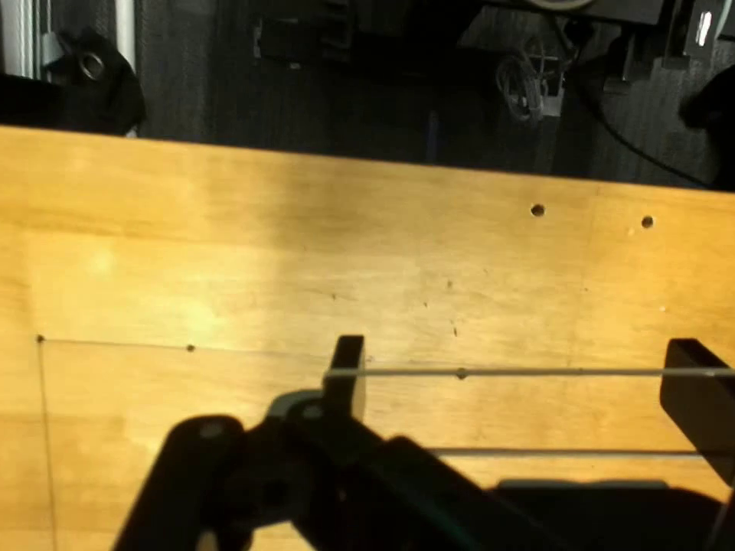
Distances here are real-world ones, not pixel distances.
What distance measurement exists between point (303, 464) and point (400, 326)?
0.973 feet

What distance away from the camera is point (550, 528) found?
0.080 metres

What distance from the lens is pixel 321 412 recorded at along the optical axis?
0.379 feet

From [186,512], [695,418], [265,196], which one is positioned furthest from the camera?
[265,196]

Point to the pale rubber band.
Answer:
[531, 373]

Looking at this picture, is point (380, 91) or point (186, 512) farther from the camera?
point (380, 91)

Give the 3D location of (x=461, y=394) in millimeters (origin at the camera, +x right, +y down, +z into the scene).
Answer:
(71, 89, 416)

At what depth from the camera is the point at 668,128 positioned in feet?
3.881

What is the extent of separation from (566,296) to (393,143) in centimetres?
88.4

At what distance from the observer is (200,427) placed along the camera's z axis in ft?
0.356

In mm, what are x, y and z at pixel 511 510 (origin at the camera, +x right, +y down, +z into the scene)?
(20, 33, 77)

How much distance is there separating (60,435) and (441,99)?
98.6cm

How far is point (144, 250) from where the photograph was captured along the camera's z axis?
398 millimetres

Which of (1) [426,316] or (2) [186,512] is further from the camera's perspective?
(1) [426,316]

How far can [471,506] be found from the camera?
0.081m

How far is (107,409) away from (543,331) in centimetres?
32.4

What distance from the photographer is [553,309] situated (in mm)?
401

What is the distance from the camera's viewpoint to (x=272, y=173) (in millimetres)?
384
